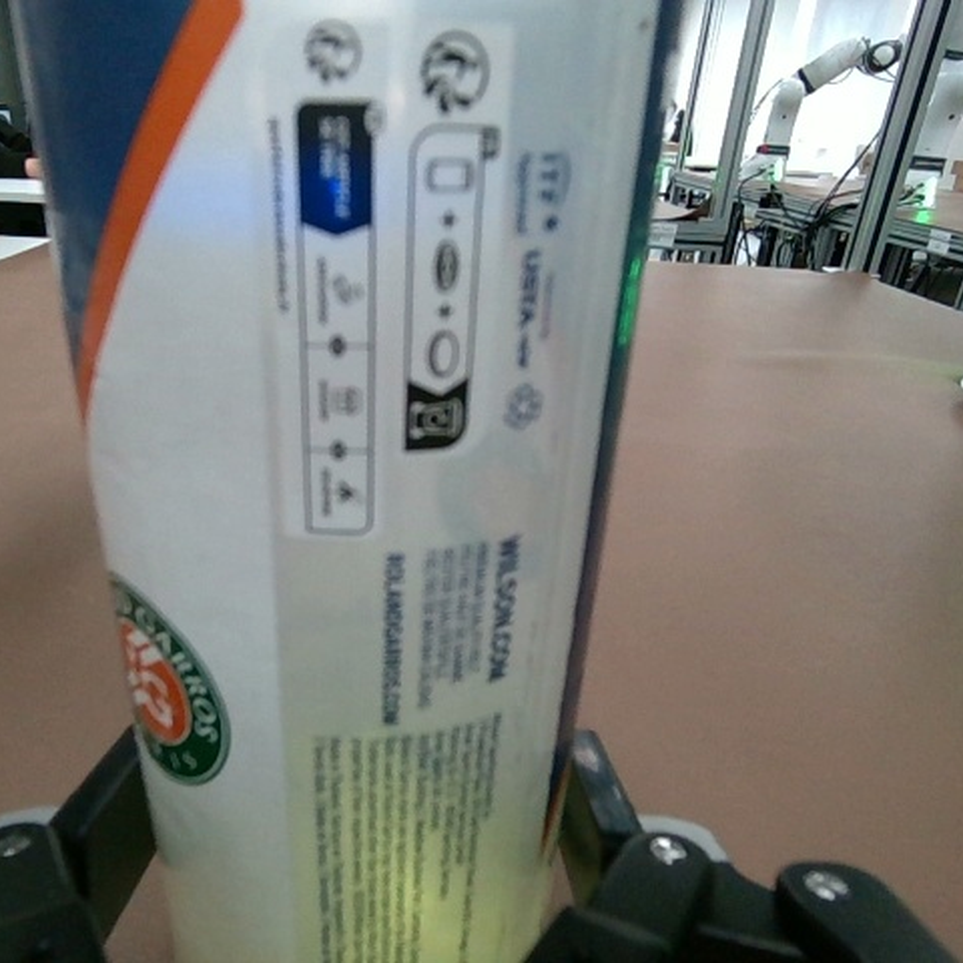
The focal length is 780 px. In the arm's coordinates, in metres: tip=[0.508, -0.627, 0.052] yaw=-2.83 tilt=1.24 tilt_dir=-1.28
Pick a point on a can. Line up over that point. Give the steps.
Can: pixel (350, 221)
Spot straight below the gripper: (360, 956)
Gap right in the picture ≈ 0.001 m
Gap up in the picture ≈ -0.056 m (measured parallel to the ground, though from here the point appears above the landing spot)
Picture right, in the arm's axes = (cos(yaw), sin(yaw)) = (cos(-2.83), sin(-2.83)) = (-0.952, -0.307)
Picture up, in the arm's axes = (-sin(yaw), cos(yaw)) = (0.307, -0.952)
Move = gap right × picture right + gap up × picture up = 0.001 × (-0.952, -0.307) + (-0.056) × (0.307, -0.952) = (-0.018, 0.053) m
Target = tip + move = (0.508, -0.627) + (-0.018, 0.053) = (0.490, -0.574) m
Length of the move = √((-0.018)² + 0.053²) = 0.056 m
Already lined up (within 0.02 m)? 0.056 ≥ 0.02, so no
